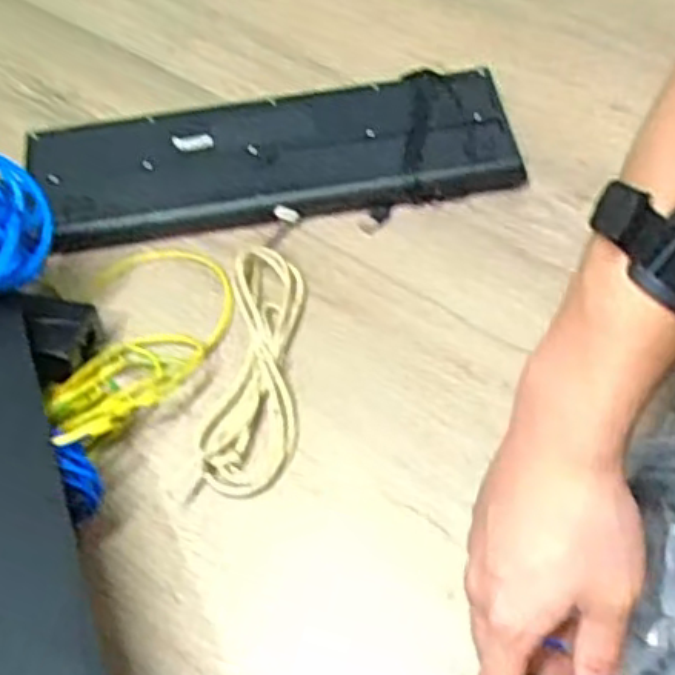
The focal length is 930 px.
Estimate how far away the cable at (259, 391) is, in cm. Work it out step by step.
Endpoints: (283, 255), (235, 499)
True size ≈ 19.4 cm
Apparent size = sqrt((283 - 235)^2 + (499 - 255)^2) = 249 px
Depth = focal length * true size / apparent size = 930 * 19.4 / 249 = 72.5 cm
